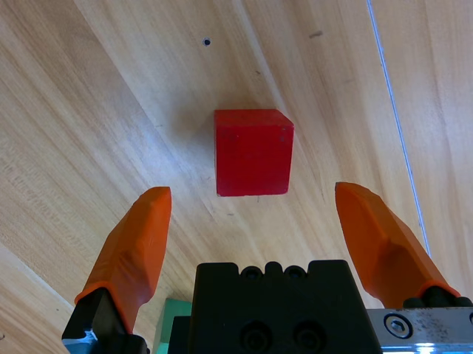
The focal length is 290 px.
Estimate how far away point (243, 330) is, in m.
0.063
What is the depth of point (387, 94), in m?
0.186
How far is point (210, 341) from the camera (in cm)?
6.1
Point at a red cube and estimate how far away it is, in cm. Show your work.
Pixel: (253, 152)
Opposite edges: (216, 153), (292, 153)
Span in pixels = 292 − 216 = 76 px
Real span ≈ 4.0 cm
Distance = focal length × real span / span in pixels = 290 × 4.0 / 76 = 15.3 cm
